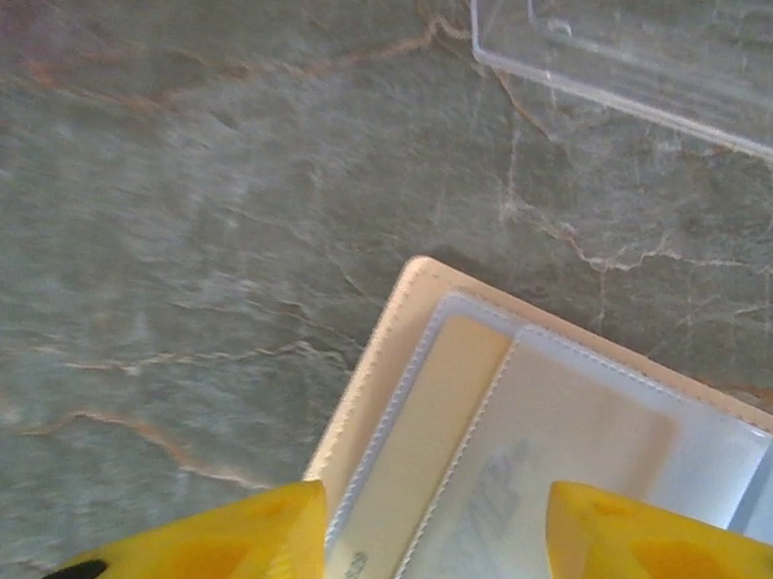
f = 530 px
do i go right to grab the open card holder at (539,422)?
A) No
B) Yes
B
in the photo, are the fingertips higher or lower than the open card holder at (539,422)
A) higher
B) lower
B
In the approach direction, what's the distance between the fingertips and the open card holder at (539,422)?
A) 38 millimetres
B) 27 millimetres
B
